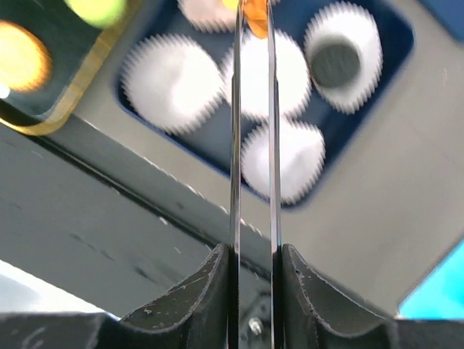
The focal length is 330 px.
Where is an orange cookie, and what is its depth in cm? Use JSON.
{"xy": [22, 57], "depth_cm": 26.6}
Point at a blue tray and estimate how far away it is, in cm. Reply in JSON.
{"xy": [210, 143], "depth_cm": 31.7}
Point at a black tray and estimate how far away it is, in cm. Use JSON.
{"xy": [78, 47], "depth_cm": 28.1}
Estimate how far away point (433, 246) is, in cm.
38.0
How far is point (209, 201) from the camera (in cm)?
33.3
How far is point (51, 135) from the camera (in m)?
0.30
